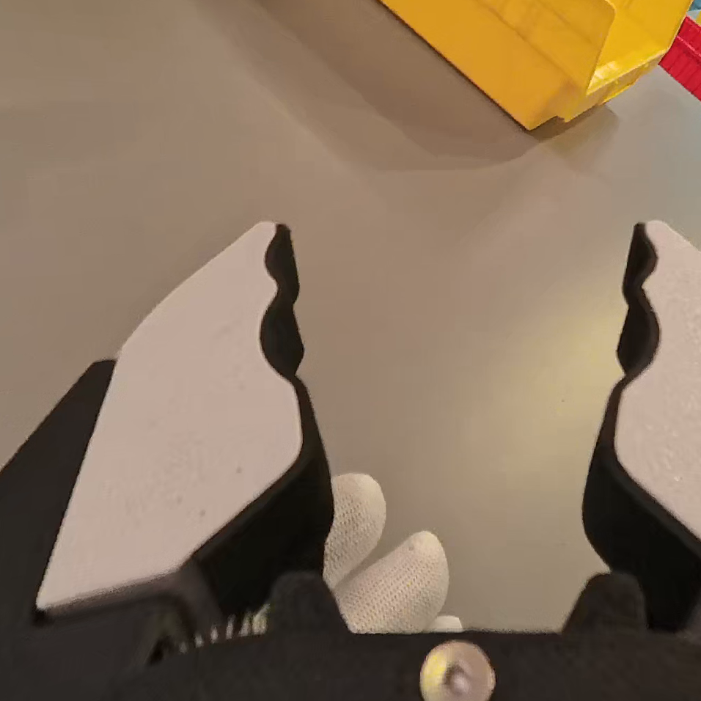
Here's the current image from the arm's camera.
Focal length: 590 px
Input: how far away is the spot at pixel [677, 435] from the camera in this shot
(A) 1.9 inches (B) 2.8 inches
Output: B
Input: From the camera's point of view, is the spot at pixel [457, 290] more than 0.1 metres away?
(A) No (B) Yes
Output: B
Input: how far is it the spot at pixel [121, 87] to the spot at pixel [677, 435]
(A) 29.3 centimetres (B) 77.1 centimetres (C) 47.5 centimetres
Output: A
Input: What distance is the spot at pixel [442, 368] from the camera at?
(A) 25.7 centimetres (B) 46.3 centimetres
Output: A
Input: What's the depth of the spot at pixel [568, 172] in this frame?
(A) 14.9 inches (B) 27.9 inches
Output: A
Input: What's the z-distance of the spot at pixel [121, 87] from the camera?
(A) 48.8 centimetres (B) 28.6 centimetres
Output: B
